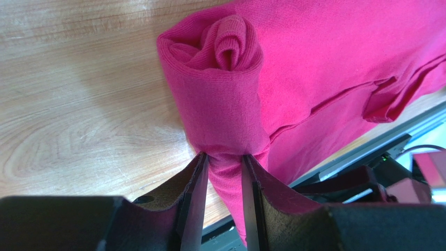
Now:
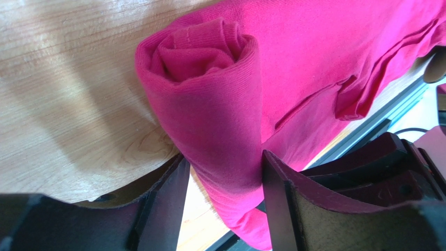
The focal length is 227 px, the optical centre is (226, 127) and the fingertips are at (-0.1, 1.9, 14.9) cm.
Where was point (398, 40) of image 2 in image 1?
[441, 54]
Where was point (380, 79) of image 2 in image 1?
[415, 88]
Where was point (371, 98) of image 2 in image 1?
[403, 104]
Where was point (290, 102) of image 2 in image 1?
[330, 91]
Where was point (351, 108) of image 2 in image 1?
[381, 111]
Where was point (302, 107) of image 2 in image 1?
[338, 99]
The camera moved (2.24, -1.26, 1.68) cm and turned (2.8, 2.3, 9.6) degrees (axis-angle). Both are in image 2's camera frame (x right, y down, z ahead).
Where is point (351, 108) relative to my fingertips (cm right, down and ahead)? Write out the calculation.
In image 1: (381, 111)
Lens distortion: small, but the point shifts too little to triangulate reliably
Estimated depth: about 24.7 cm
Right of the camera = (x - centre x) * depth / focal length = (351 - 226) * 24.7 / 227 = 13.6 cm
Down from the camera = (y - centre y) * depth / focal length = (108 - 127) * 24.7 / 227 = -2.1 cm
Offset = (right, down, depth) - fingertips = (13.6, -2.1, 24.7) - (-0.1, 1.9, 14.9) = (13.7, -4.0, 9.8) cm
Between the fingers? no
